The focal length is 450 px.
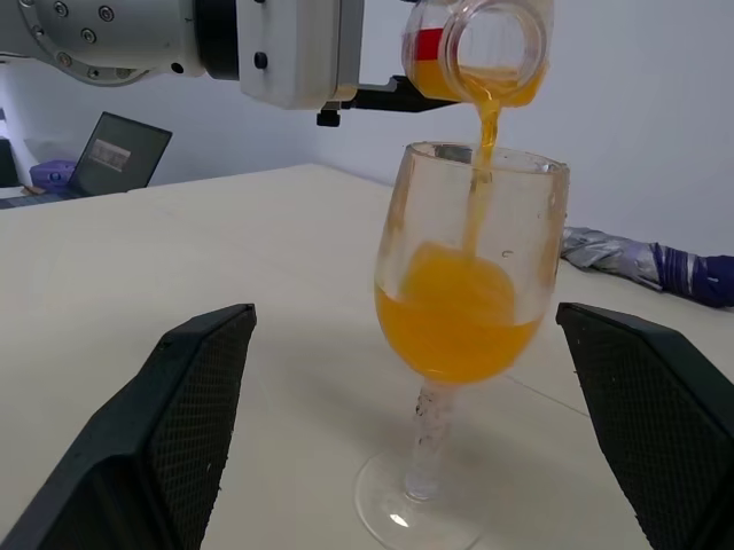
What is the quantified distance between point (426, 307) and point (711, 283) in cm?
45.7

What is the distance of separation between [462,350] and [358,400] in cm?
14.6

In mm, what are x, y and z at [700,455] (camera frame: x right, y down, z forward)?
(46, 24, 61)

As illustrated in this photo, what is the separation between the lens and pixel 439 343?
0.169 m

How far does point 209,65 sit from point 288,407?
0.654ft

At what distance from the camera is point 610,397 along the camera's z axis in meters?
0.083

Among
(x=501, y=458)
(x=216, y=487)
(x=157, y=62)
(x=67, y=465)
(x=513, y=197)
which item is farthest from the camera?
(x=501, y=458)

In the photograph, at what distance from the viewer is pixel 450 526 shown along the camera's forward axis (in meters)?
0.220

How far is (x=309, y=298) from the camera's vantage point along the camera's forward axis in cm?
42.1

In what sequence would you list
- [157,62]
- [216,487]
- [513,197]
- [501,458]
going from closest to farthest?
[216,487] → [513,197] → [157,62] → [501,458]

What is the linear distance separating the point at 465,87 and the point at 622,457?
0.149m

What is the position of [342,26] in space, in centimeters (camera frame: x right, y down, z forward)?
(-0.6, -8.5, 15.2)

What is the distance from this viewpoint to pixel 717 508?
0.063 meters

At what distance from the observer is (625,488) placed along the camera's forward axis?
0.256 feet

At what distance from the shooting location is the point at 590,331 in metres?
0.090

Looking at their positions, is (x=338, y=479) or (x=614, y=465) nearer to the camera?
(x=614, y=465)

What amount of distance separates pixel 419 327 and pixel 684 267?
17.92 inches

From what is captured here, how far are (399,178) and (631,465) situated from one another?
0.119 meters

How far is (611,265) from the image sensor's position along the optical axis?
1.718ft

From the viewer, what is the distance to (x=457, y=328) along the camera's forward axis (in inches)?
6.45

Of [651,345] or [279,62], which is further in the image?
[279,62]

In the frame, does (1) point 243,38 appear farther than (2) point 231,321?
Yes

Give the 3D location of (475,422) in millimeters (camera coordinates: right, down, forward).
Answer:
(73, 93, 288)
